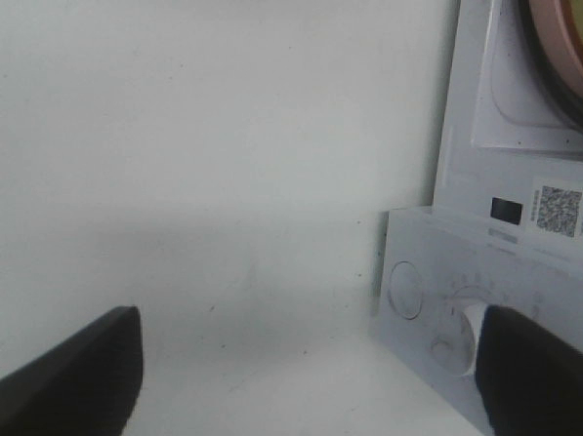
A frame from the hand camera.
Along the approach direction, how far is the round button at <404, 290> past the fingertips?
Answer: Looks like 17.7 centimetres.
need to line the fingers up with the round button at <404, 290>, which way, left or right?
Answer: Right.
